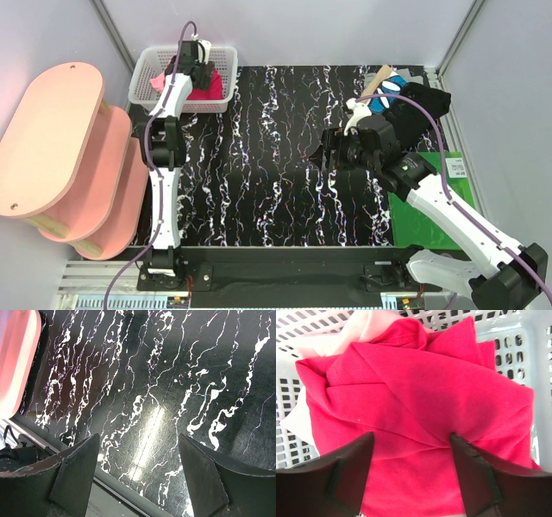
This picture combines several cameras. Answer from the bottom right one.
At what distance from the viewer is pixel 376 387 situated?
0.471ft

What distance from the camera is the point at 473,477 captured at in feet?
0.303

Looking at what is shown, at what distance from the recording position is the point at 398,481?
164mm

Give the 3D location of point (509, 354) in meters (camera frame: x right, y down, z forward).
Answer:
(0.092, -0.059, 0.162)

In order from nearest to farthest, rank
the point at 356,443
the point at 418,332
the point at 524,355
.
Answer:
the point at 356,443
the point at 418,332
the point at 524,355

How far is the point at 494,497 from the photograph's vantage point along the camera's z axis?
6.9 cm

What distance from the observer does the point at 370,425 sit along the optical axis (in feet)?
0.500

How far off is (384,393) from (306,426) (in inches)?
4.62

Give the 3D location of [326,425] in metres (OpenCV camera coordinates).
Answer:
(-0.089, 0.010, 0.168)

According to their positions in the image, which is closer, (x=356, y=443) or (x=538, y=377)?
(x=356, y=443)

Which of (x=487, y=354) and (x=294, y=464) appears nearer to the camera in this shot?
(x=487, y=354)

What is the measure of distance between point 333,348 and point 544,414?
0.666 feet

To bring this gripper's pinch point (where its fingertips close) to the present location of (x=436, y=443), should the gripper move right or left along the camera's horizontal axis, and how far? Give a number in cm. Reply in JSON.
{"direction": "right", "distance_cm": 2.0}

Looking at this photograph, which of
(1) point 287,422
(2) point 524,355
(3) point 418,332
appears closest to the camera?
(3) point 418,332

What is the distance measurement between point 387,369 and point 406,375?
17 mm

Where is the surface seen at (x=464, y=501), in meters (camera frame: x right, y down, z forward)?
(0.033, 0.056, 0.109)

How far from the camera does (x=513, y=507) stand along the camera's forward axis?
0.198 ft

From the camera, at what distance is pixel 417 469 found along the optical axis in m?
0.159

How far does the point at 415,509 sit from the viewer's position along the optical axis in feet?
0.547

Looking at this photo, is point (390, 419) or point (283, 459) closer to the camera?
point (390, 419)

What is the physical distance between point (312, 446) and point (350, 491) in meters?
0.173

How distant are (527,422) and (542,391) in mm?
49

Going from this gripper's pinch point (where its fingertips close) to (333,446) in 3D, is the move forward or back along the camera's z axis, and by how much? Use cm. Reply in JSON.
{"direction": "forward", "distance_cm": 1.9}

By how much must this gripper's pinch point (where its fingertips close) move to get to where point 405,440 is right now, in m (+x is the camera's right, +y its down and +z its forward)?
(-0.006, 0.004, 0.003)

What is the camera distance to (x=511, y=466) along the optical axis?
76mm

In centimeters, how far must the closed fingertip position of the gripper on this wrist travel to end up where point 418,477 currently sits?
4.2

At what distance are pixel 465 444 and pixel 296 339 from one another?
0.185 metres
